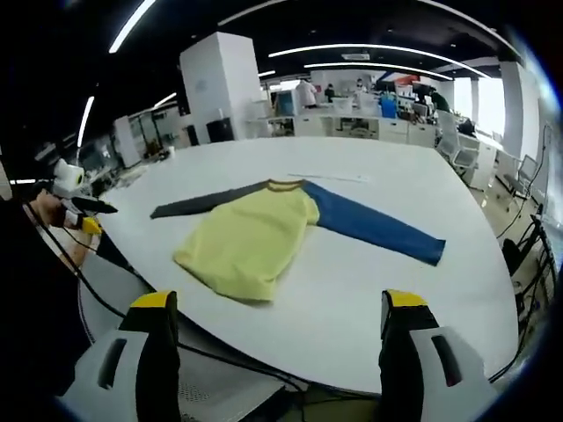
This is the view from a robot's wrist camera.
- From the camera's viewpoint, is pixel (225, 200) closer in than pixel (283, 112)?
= Yes.
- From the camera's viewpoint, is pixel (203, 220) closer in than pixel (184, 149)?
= Yes.
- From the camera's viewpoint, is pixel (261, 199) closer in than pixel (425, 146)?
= Yes.
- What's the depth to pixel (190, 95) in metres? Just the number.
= 2.69
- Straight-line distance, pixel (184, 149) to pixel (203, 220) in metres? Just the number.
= 1.54
